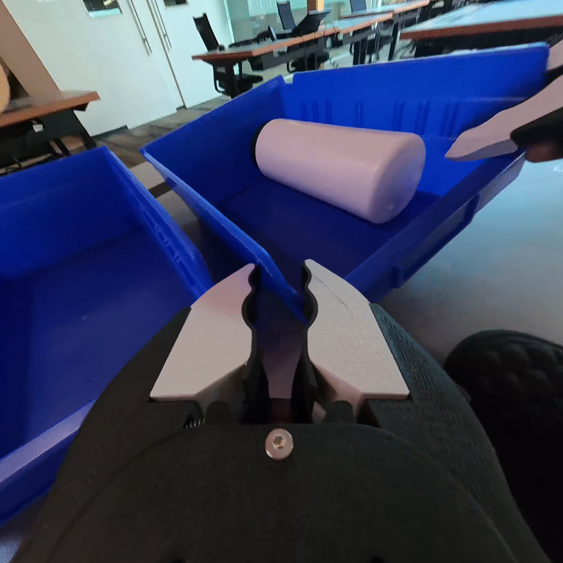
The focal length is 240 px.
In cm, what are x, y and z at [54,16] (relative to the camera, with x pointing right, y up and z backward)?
(-268.8, 314.0, -279.9)

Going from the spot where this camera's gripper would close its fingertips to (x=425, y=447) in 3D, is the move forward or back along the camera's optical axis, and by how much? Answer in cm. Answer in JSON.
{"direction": "back", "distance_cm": 9.2}

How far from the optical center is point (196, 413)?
0.062 metres

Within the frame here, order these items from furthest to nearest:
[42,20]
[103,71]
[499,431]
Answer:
[103,71], [42,20], [499,431]

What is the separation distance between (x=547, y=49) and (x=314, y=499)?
0.256 meters

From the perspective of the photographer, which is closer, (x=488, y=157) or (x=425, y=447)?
(x=425, y=447)

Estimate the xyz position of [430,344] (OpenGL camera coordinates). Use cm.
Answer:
(11.2, -4.7, -17.6)

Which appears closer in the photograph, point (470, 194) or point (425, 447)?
point (425, 447)

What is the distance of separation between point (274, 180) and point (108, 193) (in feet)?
0.709

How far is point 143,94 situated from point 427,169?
5.075m

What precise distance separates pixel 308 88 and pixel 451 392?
342mm

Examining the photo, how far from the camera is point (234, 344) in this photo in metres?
0.077

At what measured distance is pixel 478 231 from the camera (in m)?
0.251

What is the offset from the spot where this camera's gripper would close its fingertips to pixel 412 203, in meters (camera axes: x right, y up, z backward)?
(0.131, 0.068, -0.091)

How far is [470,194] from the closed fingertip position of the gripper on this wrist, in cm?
12.7

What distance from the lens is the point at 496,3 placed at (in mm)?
1446

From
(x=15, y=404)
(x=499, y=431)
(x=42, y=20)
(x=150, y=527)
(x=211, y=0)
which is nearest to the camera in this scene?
(x=150, y=527)

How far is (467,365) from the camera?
14.7 centimetres

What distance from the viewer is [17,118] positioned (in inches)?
41.26

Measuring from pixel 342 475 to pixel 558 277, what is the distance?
0.275 metres

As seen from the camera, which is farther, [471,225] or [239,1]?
[239,1]

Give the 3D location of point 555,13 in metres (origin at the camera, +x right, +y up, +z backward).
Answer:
(1.025, 1.005, -0.884)

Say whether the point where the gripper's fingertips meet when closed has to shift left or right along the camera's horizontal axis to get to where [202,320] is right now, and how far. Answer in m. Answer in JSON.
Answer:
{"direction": "left", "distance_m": 0.028}

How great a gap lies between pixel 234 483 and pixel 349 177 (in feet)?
0.690

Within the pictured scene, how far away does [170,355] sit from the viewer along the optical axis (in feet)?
0.240

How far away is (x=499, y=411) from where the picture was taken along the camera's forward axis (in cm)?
12.8

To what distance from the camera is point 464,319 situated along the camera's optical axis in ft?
0.612
